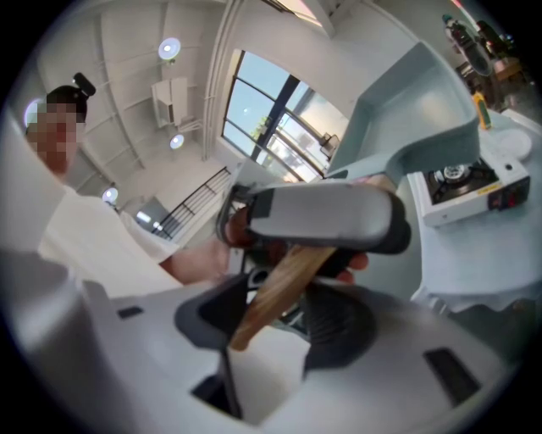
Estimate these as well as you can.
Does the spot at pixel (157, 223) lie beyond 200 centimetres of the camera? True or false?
True.
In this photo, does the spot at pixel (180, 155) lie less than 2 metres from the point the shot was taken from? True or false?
False.
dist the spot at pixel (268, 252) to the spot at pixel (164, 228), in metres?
6.055 metres.
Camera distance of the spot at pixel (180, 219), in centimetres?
453.4 centimetres.
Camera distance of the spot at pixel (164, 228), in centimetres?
421.2 centimetres.
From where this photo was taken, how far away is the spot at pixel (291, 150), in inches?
156.2 inches.
